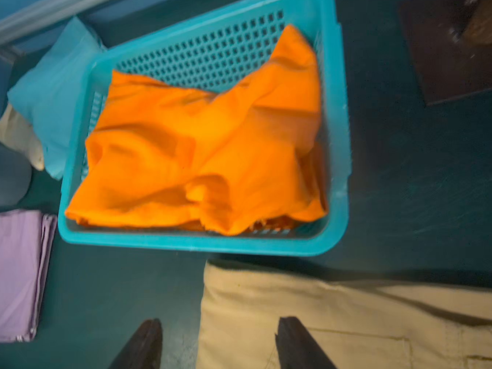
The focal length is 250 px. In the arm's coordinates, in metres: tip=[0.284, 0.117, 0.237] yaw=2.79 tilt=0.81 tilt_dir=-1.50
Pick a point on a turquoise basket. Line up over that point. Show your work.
Turquoise basket: at (203, 53)
Going straight down, the gripper lands at: (291, 297)
Error right in the image ≈ -0.086 m
Error up in the image ≈ 0.295 m
Image right, in the arm's axes = (cos(yaw), sin(yaw)) = (cos(2.79), sin(2.79)) = (-0.939, 0.344)
Image up, in the arm's axes = (-sin(yaw), cos(yaw)) = (-0.344, -0.939)
Move = error right × image right + error up × image up = -0.086 × (-0.939, 0.344) + 0.295 × (-0.344, -0.939) = (-0.021, -0.307) m
New position = tip + move = (0.284, 0.117) + (-0.021, -0.307) = (0.263, -0.190) m
Distance to move = √((-0.021)² + (-0.307)²) = 0.308 m
Lined up before the move (within 0.02 m)? 0.308 ≥ 0.02, so no
